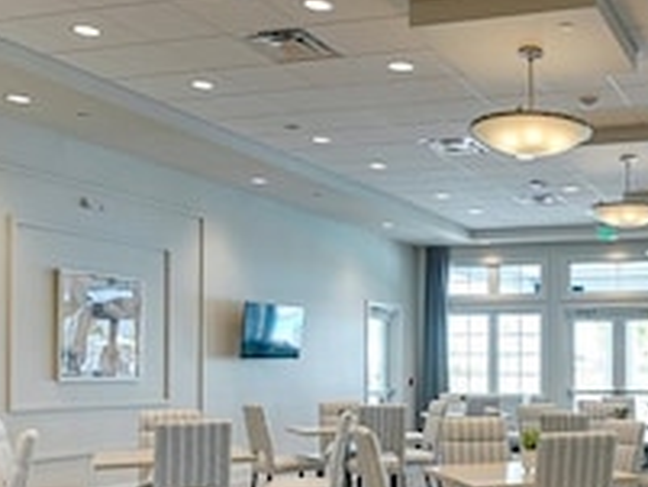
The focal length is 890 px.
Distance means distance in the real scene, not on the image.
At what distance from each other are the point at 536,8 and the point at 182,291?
237 inches

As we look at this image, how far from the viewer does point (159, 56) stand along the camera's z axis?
704 centimetres

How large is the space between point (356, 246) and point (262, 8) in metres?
7.54

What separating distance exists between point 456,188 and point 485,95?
12.8ft

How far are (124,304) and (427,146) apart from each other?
3.28 meters

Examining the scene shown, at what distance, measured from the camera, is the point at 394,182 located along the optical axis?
10.7m

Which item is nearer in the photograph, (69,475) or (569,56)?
(569,56)

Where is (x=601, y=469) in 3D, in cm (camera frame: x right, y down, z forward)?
(146, 120, 451)

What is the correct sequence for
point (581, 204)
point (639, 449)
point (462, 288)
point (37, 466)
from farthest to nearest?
point (462, 288), point (581, 204), point (37, 466), point (639, 449)

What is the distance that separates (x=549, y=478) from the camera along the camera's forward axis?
14.3 feet

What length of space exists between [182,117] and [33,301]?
2005mm

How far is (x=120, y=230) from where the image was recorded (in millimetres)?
9534

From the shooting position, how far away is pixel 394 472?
831cm

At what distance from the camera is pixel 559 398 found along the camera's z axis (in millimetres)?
13632

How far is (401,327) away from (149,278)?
553 centimetres

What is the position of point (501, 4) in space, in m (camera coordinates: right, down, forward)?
(1.02, -1.35, 5.17)

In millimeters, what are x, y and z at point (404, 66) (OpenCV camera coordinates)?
(619, -1246, 6647)

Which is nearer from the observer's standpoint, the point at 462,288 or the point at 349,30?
the point at 349,30

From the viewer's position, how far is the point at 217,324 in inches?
417

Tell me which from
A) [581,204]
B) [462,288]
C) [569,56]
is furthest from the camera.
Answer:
[462,288]

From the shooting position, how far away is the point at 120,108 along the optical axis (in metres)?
8.03

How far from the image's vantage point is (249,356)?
35.8 feet
